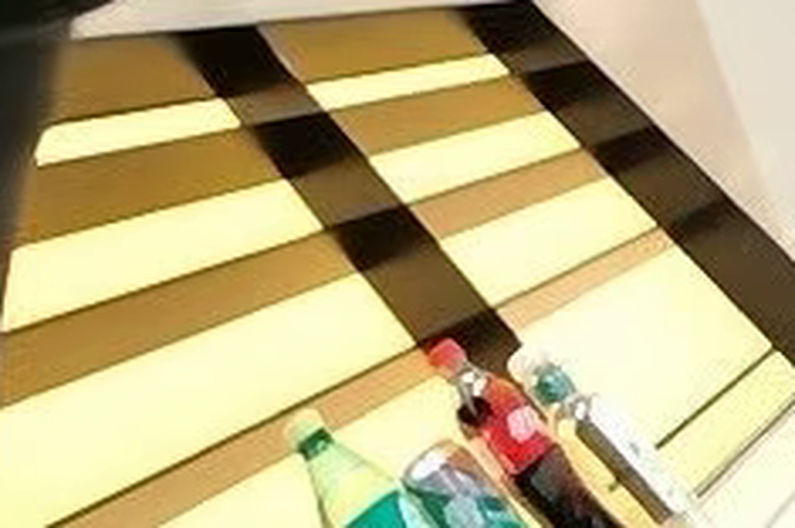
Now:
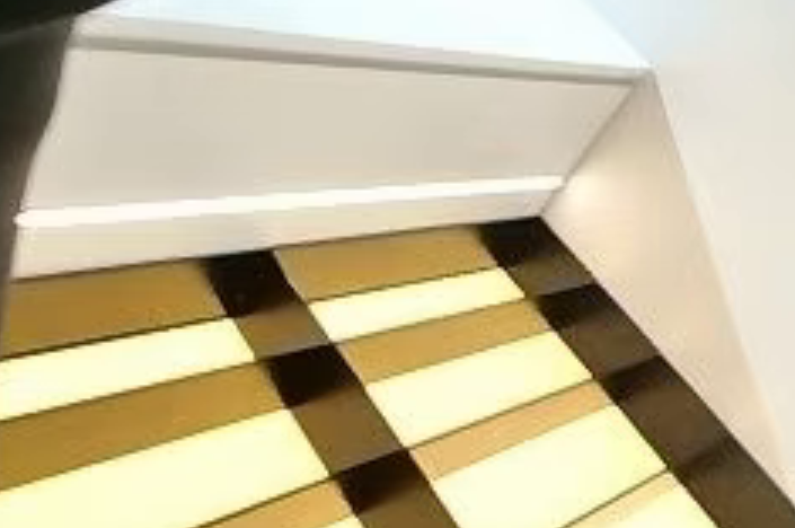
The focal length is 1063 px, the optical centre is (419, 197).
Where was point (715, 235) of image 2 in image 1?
out of view
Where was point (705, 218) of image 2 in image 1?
out of view
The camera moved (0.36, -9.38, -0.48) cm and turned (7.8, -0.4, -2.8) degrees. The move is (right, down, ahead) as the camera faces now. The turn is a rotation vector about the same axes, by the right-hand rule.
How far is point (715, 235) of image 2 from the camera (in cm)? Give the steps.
Match in image 1: out of view, so can't triangulate
Depth by eye: about 132.2 cm
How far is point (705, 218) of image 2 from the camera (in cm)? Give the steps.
Match in image 1: out of view, so can't triangulate
Depth by eye: about 133.8 cm
